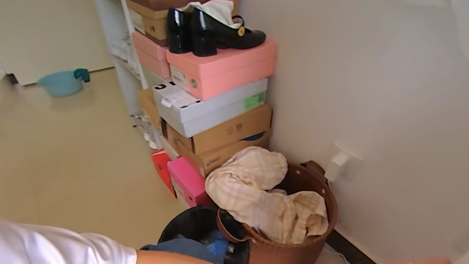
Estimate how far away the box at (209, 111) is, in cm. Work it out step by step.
Edges: (156, 106), (264, 102)
Real size ≈ 33.0 cm
Apparent size = √((264 − 156)² + (106 − 102)²) = 108 px
Focal length ≈ 220 px
Distance = focal length × real size / apparent size = 220 × 33.0 / 108 = 67.2 cm
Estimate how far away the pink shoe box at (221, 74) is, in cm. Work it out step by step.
Edges: (170, 76), (274, 66)
Real size ≈ 30.4 cm
Apparent size = √((274 − 170)² + (76 − 66)²) = 104 px
Distance = focal length × real size / apparent size = 220 × 30.4 / 104 = 64.3 cm
